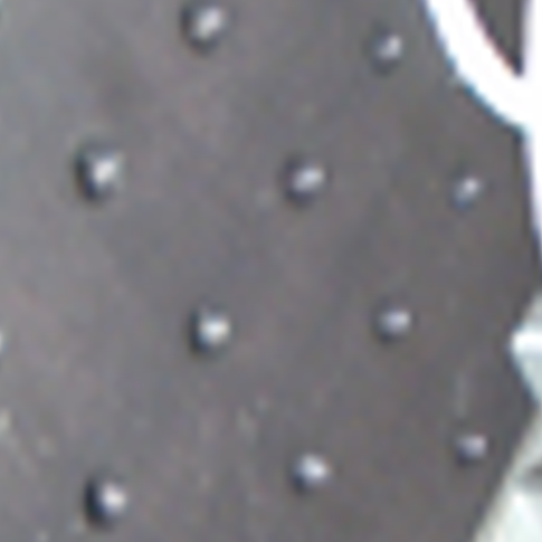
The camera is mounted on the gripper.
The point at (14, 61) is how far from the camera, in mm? The point at (14, 61) sits about 133 mm away.
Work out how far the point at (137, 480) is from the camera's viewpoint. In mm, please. The point at (137, 480) sits about 141 mm away.
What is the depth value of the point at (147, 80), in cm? It's 14.4 cm away.
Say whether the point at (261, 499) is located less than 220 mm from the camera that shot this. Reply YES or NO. YES
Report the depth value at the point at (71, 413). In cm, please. It's 13.6 cm away.
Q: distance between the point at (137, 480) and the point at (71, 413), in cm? I'd say 1.2 cm.
